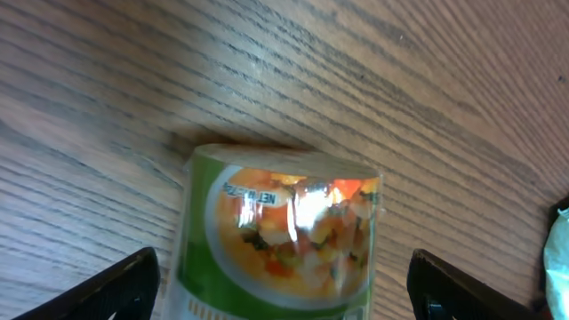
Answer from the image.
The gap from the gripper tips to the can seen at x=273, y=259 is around 6 millimeters.
